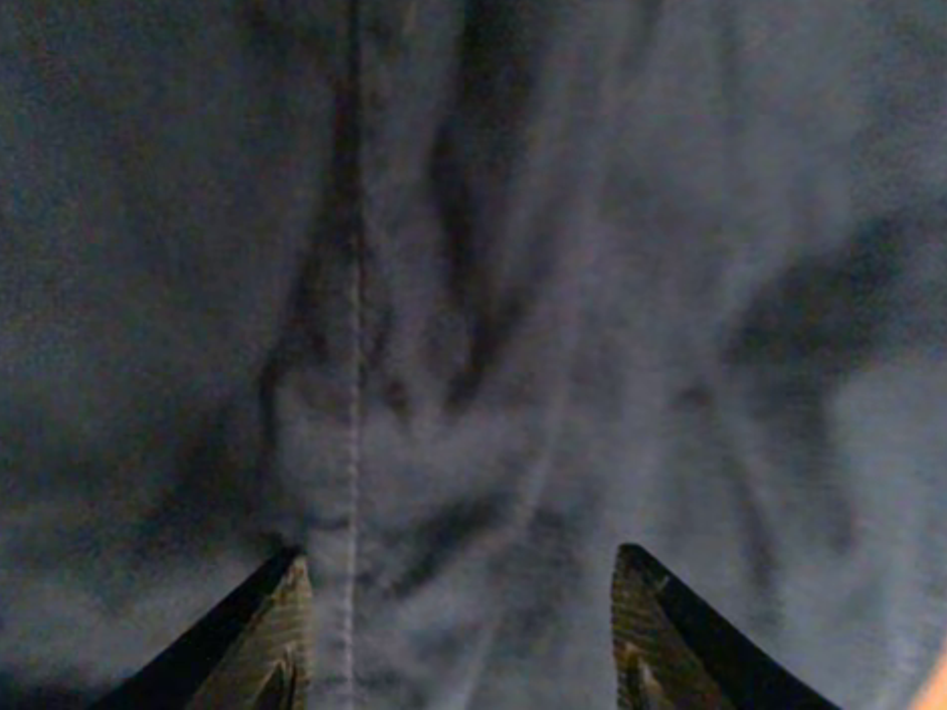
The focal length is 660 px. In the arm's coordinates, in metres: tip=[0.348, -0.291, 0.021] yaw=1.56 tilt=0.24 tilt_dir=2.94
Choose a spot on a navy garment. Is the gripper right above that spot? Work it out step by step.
Navy garment: at (453, 284)
Spot straight below the gripper: (454, 495)
Offset right in the picture: about 0.000 m
Offset up in the picture: about 0.040 m
Picture right, in the arm's axes = (cos(yaw), sin(yaw)) = (cos(1.56), sin(1.56)) = (0.011, 1.000)
Picture up, in the arm's axes = (-sin(yaw), cos(yaw)) = (-1.000, 0.011)
Move = offset right * picture right + offset up * picture up = 0.000 * (0.011, 1.000) + 0.040 * (-1.000, 0.011) = (-0.040, 0.000) m
New position = tip + move = (0.348, -0.291) + (-0.040, 0.000) = (0.308, -0.291) m
Distance to move = sqrt((-0.040)^2 + 0.000^2) = 0.040 m
Lined up (within 0.02 m)? 0.040 >= 0.02, so no
